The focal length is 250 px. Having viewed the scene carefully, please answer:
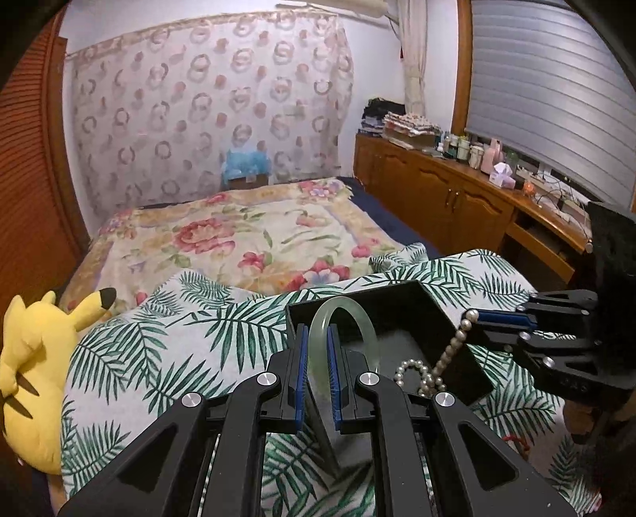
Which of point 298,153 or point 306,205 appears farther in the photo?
point 298,153

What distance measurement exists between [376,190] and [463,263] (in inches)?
67.30

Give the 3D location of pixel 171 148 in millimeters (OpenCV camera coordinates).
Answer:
(-1083, -913, 1420)

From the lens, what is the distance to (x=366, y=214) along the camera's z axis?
1100 millimetres

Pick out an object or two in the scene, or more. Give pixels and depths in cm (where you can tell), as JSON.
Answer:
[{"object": "pearl strand", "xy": [449, 354]}, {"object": "wooden cabinet", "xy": [460, 196], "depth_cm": 116.9}, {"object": "open black box", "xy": [358, 296]}, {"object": "palm-leaf cloth", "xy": [179, 358], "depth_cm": 20.1}, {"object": "floral blanket", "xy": [239, 239], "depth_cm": 89.1}, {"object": "pale green jade bangle", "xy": [338, 304]}]

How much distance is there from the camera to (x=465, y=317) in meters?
0.148

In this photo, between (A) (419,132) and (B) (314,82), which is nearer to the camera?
(A) (419,132)

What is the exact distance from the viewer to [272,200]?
1.168 m

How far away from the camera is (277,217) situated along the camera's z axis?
1036 millimetres

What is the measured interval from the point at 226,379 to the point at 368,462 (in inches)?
5.47

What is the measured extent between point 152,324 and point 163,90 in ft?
6.088

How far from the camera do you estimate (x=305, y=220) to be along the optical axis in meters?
1.018

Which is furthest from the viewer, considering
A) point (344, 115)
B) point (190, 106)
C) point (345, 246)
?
point (344, 115)

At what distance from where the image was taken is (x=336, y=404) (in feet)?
0.240

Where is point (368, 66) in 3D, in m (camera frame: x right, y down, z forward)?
(0.436, -1.750, 1.517)

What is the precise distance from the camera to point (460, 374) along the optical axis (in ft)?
0.537

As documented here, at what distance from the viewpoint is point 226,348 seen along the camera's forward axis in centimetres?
21.6

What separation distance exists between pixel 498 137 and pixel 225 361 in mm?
1914
